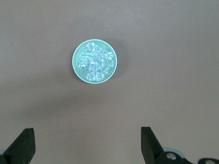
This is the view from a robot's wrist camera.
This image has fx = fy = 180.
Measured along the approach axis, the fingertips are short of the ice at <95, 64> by 16 in.
